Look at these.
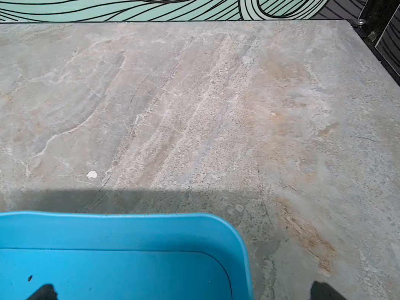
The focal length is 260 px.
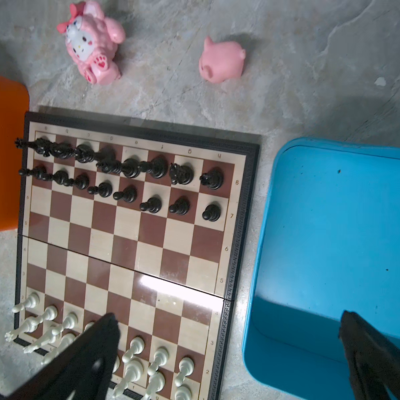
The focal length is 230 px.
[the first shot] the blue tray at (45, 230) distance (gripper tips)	92mm
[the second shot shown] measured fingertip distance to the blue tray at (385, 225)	176mm
